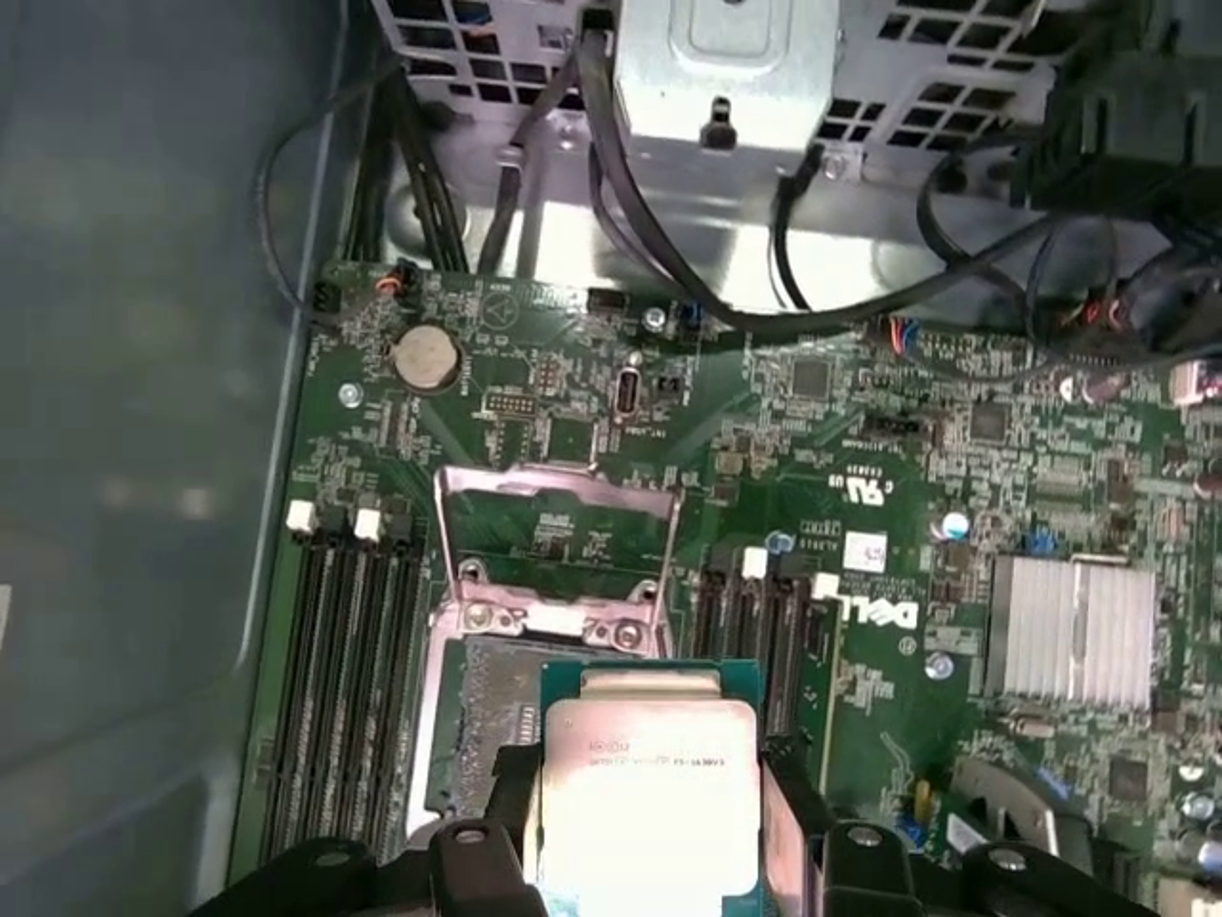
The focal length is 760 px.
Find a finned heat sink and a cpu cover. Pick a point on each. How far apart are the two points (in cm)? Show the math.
Finned heat sink: at (1070, 633), depth ≈ 22.5 cm
Cpu cover: at (558, 616), depth ≈ 22.9 cm
Gap across the image ≈ 15.4 cm
Depth gap = 22.9 - 22.5 = 0.4 cm
Distance = √(gap across the image² + depth gap²) = √(15.4² + 0.4²) = 15.4 cm
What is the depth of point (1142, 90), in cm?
17.2
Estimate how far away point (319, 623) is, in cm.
23.6
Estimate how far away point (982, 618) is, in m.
0.236
